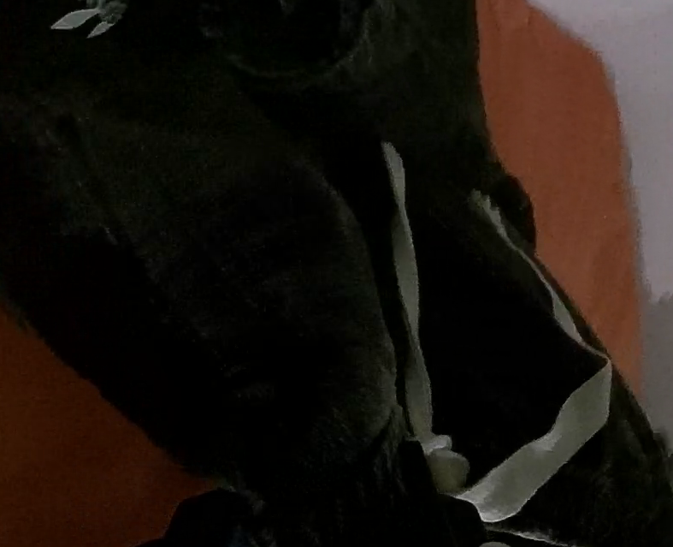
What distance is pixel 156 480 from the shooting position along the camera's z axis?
0.676 ft

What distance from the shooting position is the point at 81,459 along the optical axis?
18.5 cm

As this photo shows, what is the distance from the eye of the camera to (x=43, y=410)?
6.99 inches

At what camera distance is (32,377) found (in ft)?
0.580

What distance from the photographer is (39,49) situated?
12.9 cm

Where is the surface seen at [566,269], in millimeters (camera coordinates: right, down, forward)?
(315, -9, 676)

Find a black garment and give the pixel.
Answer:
(179, 182)

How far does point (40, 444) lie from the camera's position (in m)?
0.174

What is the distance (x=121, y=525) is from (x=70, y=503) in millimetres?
25

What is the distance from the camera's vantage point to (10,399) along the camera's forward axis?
16.9 centimetres

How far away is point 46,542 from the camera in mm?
166

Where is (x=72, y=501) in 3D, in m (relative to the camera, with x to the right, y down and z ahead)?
(-0.106, 0.090, 0.178)
